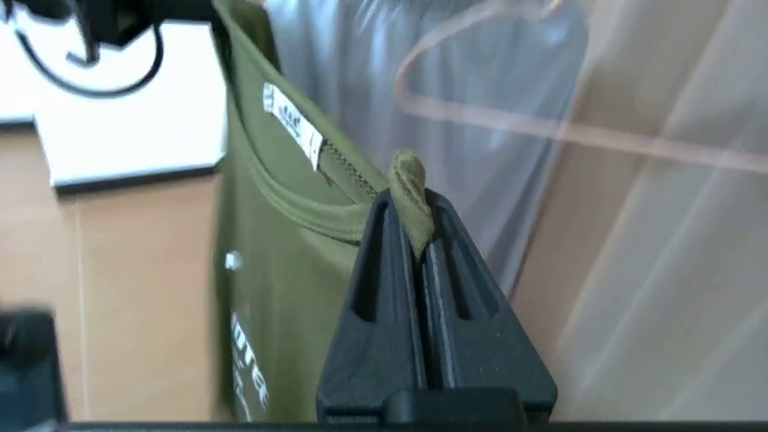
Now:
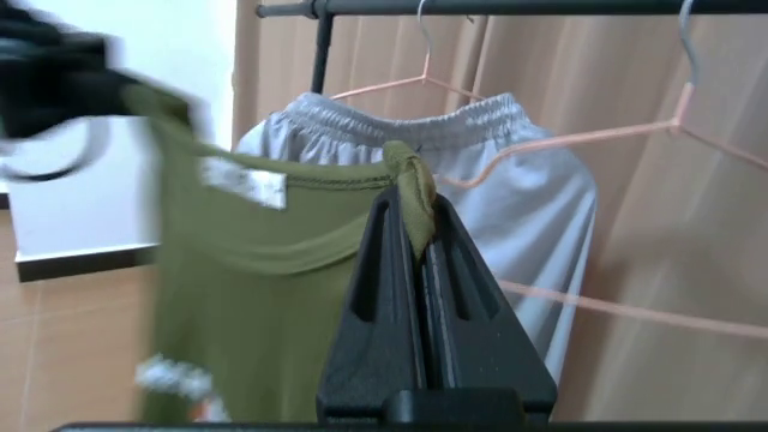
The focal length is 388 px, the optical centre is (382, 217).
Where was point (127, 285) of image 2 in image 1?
[158, 207]
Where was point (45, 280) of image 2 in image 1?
[83, 202]
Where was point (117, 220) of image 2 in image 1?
[141, 143]
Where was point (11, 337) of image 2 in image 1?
[59, 254]
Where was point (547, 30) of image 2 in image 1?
out of view
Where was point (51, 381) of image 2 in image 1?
[101, 291]
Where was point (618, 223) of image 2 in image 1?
[682, 100]
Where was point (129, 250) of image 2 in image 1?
[156, 173]
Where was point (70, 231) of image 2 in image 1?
[97, 155]
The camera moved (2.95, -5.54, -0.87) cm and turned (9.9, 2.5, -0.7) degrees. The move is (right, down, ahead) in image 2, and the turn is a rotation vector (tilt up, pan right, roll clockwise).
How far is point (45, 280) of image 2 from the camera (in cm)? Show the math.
Match in image 1: (83, 202)
Lens distortion: too large to triangulate
Depth ≈ 148.6 cm
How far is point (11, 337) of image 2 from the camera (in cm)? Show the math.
Match in image 1: (59, 254)
Lens distortion: too large to triangulate
Depth ≈ 121.4 cm
